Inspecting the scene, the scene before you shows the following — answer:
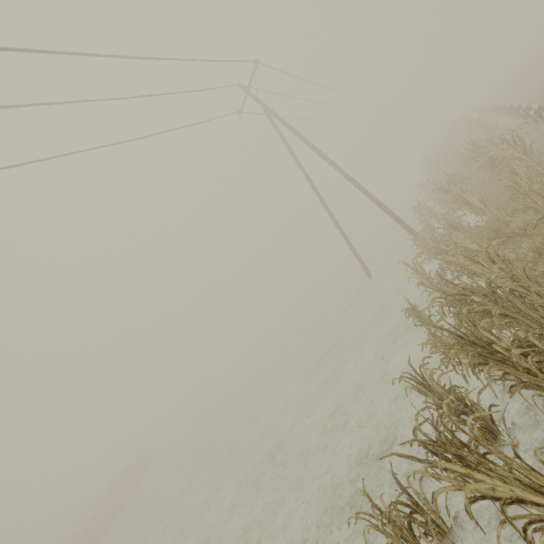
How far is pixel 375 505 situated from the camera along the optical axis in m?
3.86

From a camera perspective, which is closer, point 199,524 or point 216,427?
point 199,524

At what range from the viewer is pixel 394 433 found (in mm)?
6625

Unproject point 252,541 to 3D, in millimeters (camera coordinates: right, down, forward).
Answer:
(-584, 7862, 7949)

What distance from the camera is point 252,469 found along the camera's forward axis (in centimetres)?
1148

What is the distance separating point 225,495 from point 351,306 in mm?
11552

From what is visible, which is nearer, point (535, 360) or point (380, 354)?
point (535, 360)

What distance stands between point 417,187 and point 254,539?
3289 centimetres

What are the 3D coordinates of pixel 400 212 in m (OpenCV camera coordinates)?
(13.13, -6.11, 27.73)

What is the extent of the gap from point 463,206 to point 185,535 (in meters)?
17.3

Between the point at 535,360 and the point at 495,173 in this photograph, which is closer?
the point at 535,360

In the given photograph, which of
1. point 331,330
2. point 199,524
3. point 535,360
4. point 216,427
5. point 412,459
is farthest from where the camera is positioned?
point 216,427

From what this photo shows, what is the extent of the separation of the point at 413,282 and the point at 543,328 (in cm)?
945

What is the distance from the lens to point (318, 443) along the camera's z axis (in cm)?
895

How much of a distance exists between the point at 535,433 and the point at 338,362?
850 cm

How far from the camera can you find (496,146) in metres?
10.3

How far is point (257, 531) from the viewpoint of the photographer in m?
8.05

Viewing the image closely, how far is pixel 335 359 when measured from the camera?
42.8ft

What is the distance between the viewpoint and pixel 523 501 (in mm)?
2635

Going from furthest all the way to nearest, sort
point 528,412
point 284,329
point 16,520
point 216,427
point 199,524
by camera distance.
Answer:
point 16,520 > point 284,329 > point 216,427 > point 199,524 > point 528,412
